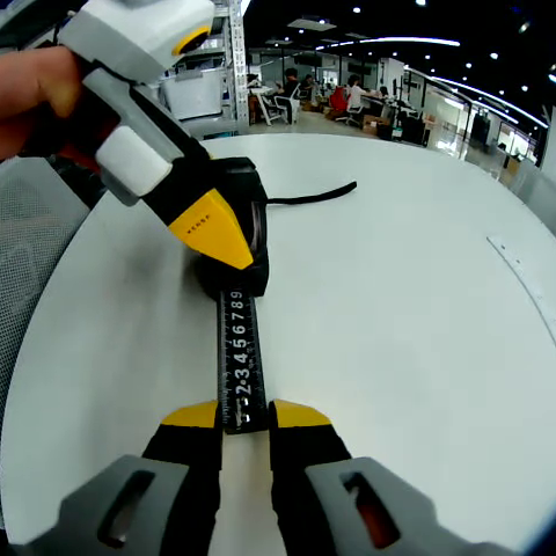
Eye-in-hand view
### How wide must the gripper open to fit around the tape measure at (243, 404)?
Approximately 22 mm.

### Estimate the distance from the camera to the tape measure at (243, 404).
The tape measure at (243, 404) sits about 109 mm away.

